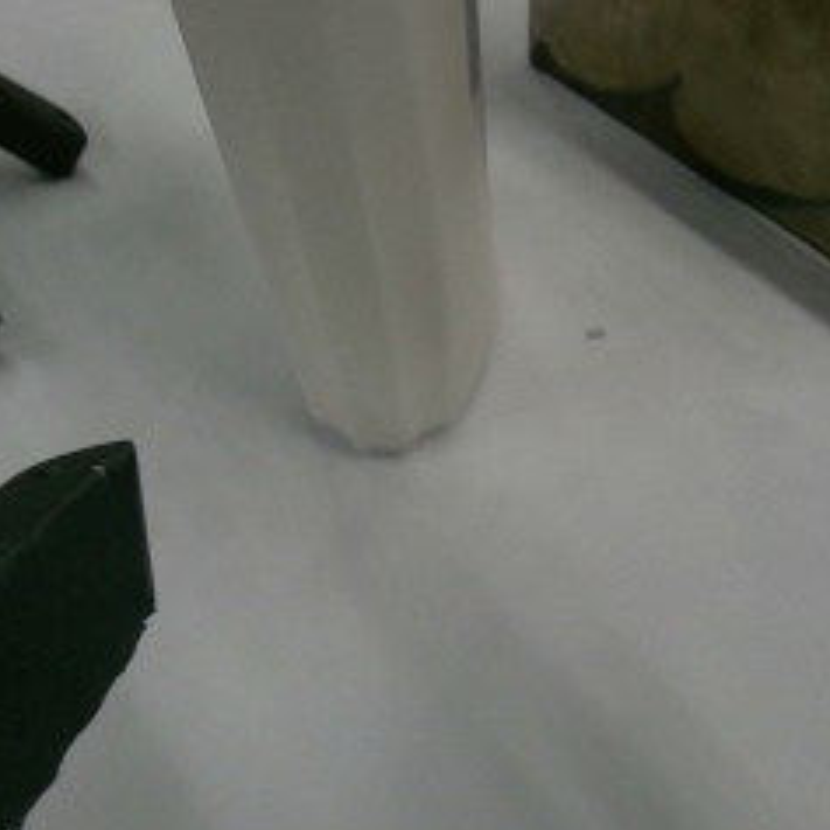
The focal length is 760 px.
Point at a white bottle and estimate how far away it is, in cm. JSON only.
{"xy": [337, 78], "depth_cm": 12.6}
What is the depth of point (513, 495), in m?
0.197
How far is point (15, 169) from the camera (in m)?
0.282
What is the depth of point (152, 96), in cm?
30.3
